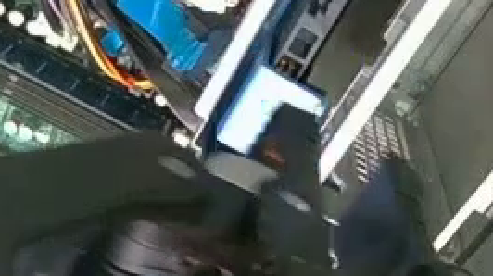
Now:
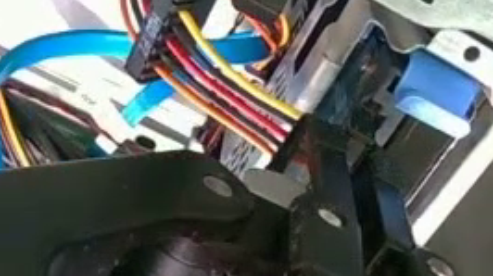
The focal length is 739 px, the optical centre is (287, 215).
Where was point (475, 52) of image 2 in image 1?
out of view
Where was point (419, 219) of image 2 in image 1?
out of view
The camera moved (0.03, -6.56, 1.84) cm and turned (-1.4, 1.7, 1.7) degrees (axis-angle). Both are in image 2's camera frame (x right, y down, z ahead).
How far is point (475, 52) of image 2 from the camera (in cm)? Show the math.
Same point in image 1: out of view, so can't triangulate
Depth by eye ≈ 14.7 cm
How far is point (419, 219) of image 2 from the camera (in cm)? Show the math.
Same point in image 1: out of view, so can't triangulate
Depth by eye ≈ 17.3 cm
